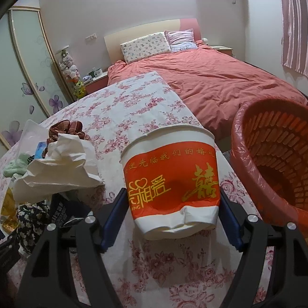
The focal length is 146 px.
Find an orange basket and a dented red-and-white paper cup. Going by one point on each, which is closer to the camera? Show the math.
Orange basket: pixel (268, 208), depth: about 13.1 cm
Dented red-and-white paper cup: pixel (173, 180), depth: about 10.1 cm
Comparison: 10.1 < 13.1
Answer: dented red-and-white paper cup
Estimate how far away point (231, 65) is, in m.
1.103
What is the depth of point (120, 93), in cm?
33.8
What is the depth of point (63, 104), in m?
1.667
